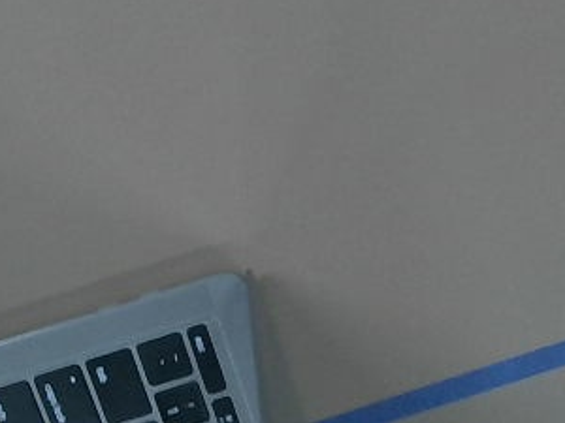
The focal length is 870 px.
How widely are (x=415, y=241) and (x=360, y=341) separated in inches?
1.63

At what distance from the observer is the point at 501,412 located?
328 mm

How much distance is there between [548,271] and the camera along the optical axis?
0.32 metres

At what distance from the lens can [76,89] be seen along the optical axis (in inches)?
11.55

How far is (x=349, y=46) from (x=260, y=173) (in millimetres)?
52

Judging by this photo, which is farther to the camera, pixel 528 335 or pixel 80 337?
pixel 528 335

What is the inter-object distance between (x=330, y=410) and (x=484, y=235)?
85 mm

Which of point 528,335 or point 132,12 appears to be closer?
point 132,12

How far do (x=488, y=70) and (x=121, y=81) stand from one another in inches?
4.91

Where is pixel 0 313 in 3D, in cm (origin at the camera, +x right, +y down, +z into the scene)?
(-9.8, 3.5, 30.0)

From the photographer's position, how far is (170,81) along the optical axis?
0.30 meters

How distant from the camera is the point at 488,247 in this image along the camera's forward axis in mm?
317

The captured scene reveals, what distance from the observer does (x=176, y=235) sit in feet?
1.00

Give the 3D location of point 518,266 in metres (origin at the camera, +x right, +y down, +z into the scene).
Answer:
(0.086, 0.020, 0.320)

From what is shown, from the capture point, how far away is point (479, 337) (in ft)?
1.06

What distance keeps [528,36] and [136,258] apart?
15.5 cm

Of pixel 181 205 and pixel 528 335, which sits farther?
pixel 528 335

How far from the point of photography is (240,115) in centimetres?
30.0

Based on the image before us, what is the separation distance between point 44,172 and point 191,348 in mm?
78

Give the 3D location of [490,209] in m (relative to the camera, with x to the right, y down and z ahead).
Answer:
(0.075, 0.000, 0.315)

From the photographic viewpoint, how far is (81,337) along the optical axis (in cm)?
29.7
